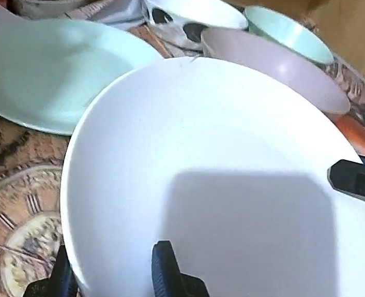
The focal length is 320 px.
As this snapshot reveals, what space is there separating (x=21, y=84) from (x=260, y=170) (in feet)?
0.643

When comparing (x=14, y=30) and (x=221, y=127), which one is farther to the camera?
(x=14, y=30)

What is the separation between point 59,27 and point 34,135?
6.27 inches

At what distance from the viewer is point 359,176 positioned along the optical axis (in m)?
0.173

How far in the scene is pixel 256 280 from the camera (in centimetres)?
14.3

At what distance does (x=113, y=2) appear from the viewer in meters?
0.349

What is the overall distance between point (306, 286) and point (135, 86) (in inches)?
5.32

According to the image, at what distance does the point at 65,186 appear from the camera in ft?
0.356

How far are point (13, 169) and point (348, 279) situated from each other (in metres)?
0.213

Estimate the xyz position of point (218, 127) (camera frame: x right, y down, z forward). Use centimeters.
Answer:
(2.1, -1.2, 18.5)

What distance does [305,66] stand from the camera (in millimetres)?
331

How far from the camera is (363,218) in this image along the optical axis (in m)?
0.172

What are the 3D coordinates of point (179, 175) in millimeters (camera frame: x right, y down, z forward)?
(-2, 14, 162)

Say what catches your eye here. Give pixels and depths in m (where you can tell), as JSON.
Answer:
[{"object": "mint bowl", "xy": [289, 34], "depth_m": 0.461}, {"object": "large white plate", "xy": [222, 209], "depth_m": 0.162}, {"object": "white bowl", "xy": [191, 13]}, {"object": "mint plate", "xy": [51, 69], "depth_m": 0.267}, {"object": "grey-pink bowl", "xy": [273, 65], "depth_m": 0.338}]

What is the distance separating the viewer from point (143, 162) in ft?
0.497

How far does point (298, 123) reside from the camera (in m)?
0.198

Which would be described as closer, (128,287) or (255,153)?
(128,287)

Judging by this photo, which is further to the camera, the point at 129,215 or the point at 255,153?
the point at 255,153
